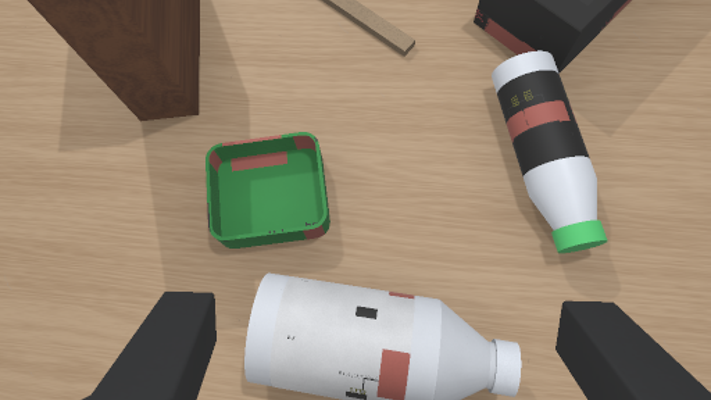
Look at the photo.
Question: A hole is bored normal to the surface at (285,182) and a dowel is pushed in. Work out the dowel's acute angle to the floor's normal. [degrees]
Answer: 0 degrees

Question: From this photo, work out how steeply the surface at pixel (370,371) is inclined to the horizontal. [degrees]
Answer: 27 degrees

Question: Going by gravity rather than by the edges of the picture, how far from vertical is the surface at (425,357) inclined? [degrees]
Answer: 85 degrees

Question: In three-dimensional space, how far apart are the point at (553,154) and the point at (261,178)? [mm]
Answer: 199 millimetres

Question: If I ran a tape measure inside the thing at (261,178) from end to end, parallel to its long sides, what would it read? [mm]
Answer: 76 millimetres

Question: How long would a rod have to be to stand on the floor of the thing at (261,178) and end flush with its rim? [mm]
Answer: 25 millimetres

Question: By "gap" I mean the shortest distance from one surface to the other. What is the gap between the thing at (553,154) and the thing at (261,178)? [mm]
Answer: 131 millimetres

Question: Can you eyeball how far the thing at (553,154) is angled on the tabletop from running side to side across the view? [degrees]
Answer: 79 degrees

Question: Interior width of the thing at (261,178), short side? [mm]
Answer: 65 millimetres

